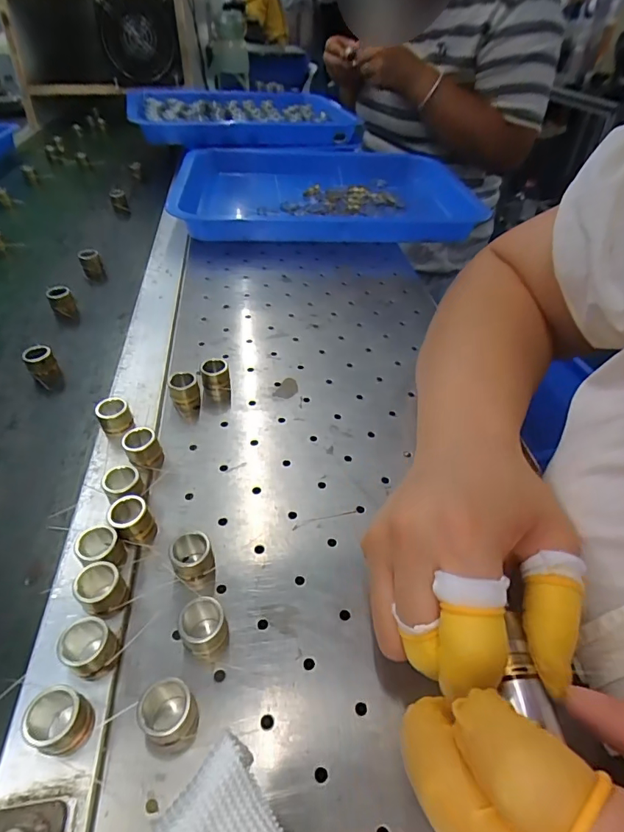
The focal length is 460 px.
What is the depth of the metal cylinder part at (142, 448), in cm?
28.9
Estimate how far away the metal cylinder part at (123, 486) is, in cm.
26.6
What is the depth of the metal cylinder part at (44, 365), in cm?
36.0
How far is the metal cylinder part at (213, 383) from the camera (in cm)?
34.1
